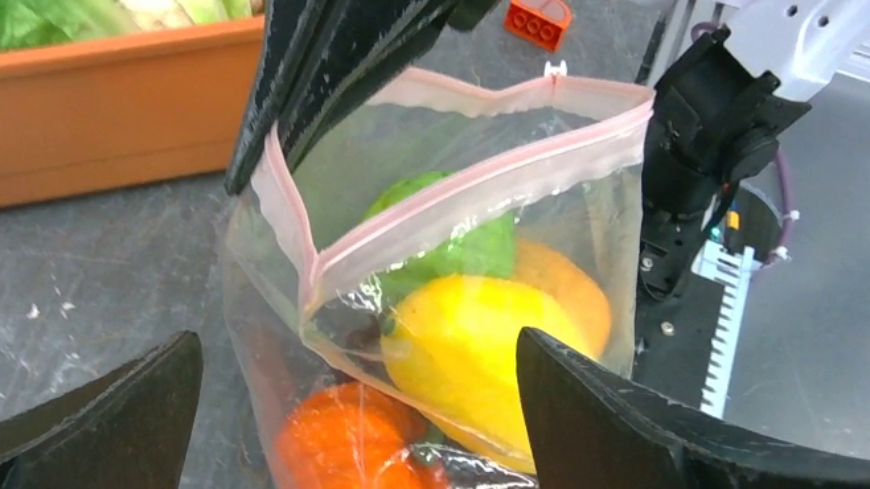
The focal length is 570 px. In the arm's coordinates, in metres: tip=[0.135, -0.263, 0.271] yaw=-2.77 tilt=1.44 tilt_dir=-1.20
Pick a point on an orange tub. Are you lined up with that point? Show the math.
Orange tub: at (35, 124)
Going straight down, the gripper lands at: (357, 342)
Gap right in the picture ≈ -0.210 m
Gap up in the picture ≈ 0.217 m
Picture right, in the arm's axes = (cos(yaw), sin(yaw)) = (cos(-2.77), sin(-2.77)) = (-0.932, -0.363)
Picture up, in the arm's axes = (-sin(yaw), cos(yaw)) = (0.363, -0.932)
Move = gap right × picture right + gap up × picture up = -0.210 × (-0.932, -0.363) + 0.217 × (0.363, -0.932) = (0.274, -0.126) m
Goal = tip + move = (0.135, -0.263) + (0.274, -0.126) = (0.409, -0.389) m
Length of the move = √(0.274² + (-0.126)²) = 0.302 m
Lined up (within 0.02 m)? 0.302 ≥ 0.02, so no
